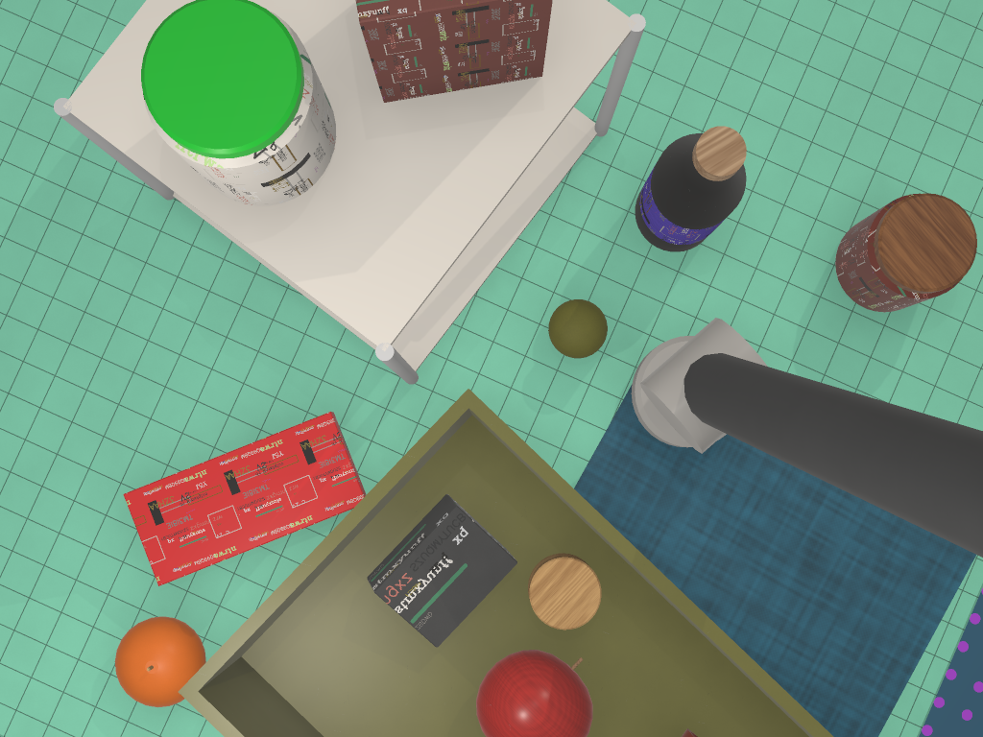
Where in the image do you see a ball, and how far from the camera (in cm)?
(578,328), 110.6 cm

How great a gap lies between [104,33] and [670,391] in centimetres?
51.0

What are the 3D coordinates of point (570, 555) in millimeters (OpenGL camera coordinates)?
(57, -134, -1120)

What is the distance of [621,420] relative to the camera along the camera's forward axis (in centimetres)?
114.3

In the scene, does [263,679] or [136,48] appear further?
[263,679]

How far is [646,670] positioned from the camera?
1.13 metres

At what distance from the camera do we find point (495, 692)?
106.2cm

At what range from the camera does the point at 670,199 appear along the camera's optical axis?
1.00 m

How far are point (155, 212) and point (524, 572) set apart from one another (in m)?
0.38

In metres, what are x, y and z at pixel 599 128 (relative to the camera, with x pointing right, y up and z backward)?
(0.078, 0.174, -1.130)

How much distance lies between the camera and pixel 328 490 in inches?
44.09

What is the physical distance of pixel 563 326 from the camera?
3.638ft

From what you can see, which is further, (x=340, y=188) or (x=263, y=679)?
(x=263, y=679)

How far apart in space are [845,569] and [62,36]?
699 mm

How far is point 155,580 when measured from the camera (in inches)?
44.83

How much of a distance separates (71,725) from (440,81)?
0.58m

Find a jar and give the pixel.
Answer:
(239, 100)

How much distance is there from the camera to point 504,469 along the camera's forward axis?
44.81 inches

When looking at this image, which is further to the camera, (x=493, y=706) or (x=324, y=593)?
(x=324, y=593)
